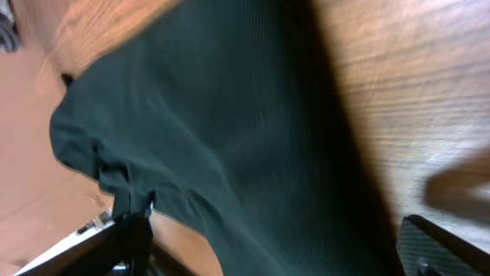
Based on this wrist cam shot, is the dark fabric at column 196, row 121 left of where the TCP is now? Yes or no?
yes

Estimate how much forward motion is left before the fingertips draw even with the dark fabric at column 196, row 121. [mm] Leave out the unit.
56

